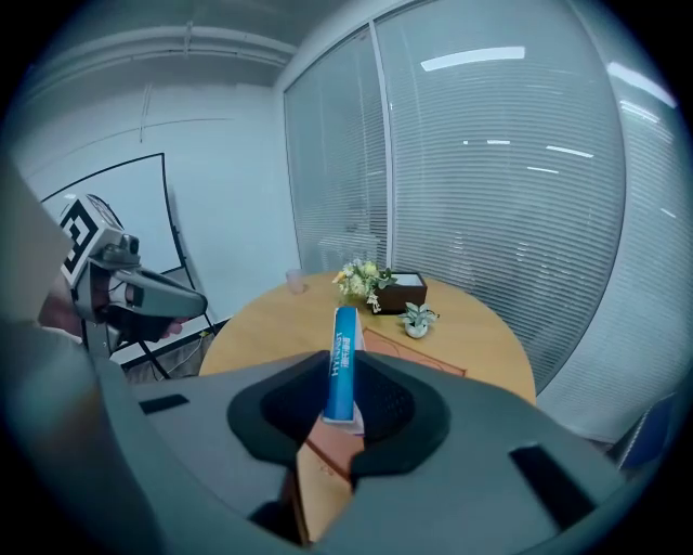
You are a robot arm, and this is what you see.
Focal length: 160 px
i need the depth for the container at (405, 350)
32.4 cm, roughly.
How far does the camera sit from the surface at (345, 253)?
Its depth is about 125.6 cm.
Distance, the container at (405, 350) to the package at (342, 364)?
approx 27.3 cm
Distance, the surface at (216, 249) to the surface at (312, 207)?
102.8 cm
please estimate depth for the surface at (209, 195)
Its depth is about 117.4 cm.
